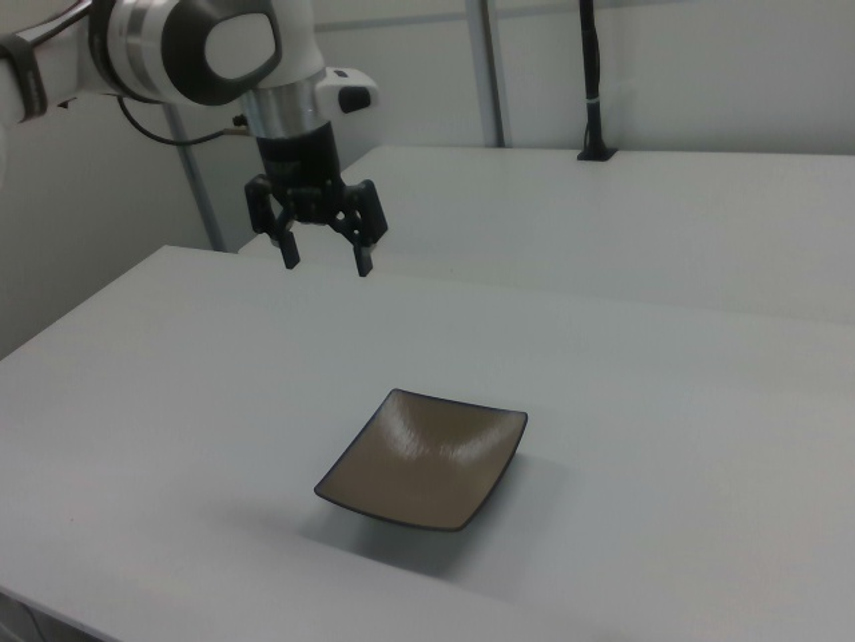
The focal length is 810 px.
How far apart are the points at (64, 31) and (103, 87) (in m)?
0.053
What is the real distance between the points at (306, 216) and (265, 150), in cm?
8.8
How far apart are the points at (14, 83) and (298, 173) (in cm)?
25.1
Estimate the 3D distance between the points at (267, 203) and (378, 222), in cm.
13.0
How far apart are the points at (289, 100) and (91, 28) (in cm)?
17.1
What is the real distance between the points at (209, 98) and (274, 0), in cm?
10.6
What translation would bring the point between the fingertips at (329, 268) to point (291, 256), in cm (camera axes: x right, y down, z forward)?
-4.2, -1.4, 0.8
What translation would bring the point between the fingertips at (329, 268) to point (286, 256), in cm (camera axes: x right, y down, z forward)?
-4.7, -1.3, -0.1
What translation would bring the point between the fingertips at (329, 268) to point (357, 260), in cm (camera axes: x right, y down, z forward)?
3.4, -0.6, -3.8
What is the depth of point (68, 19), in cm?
67.8
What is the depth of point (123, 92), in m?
0.706
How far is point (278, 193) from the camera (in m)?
0.836
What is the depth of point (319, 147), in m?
0.778
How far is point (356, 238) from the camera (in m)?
0.829
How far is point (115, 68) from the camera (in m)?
0.674
